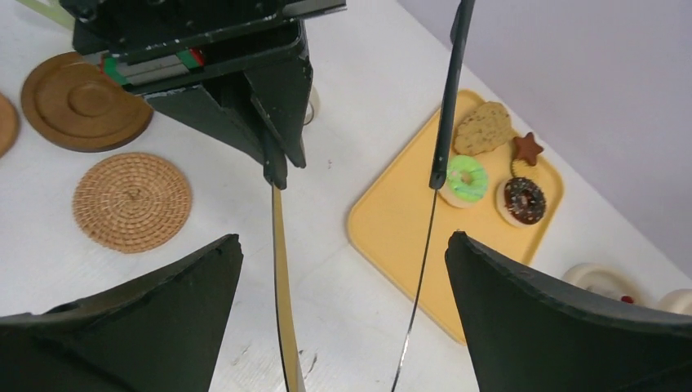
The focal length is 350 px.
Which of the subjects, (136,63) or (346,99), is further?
(346,99)

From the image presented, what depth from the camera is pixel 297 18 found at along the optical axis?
10.1cm

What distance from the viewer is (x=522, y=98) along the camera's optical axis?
1.751 feet

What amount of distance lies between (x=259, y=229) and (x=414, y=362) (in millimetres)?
218

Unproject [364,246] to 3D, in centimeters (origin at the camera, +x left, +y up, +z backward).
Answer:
(-2.0, -5.3, -39.7)

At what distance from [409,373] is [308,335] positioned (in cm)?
11.7

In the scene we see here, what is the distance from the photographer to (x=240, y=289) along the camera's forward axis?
0.344 metres

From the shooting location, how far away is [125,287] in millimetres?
89

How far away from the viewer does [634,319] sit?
0.200 ft

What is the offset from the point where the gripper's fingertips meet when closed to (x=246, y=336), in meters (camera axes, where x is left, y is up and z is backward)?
(0.094, -0.113, -0.183)

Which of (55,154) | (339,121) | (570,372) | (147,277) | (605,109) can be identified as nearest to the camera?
(570,372)

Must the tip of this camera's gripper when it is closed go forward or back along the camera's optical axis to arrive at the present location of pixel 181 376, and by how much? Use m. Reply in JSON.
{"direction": "back", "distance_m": 0.054}

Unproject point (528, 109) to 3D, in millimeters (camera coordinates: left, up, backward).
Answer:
(-281, 139, -540)

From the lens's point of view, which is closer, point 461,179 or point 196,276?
point 196,276

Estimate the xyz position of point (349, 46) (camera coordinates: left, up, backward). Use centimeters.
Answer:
(-0.4, 21.2, -48.8)

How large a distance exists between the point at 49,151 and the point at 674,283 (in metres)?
0.841

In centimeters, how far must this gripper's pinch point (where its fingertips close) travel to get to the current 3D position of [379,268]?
25.0

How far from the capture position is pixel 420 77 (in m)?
0.513

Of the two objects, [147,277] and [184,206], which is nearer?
[147,277]

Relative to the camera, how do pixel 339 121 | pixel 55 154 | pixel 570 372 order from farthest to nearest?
pixel 339 121 > pixel 55 154 > pixel 570 372

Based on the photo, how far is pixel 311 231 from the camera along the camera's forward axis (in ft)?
1.264

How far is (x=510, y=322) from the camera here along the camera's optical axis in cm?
9.3

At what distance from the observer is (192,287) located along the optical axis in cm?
10.2

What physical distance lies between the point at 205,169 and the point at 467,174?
311 mm

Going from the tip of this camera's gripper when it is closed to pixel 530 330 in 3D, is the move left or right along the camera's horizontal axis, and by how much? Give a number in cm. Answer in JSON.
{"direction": "right", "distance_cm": 4.5}

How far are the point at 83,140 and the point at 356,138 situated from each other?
11.23 inches

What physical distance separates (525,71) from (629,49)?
0.118 metres
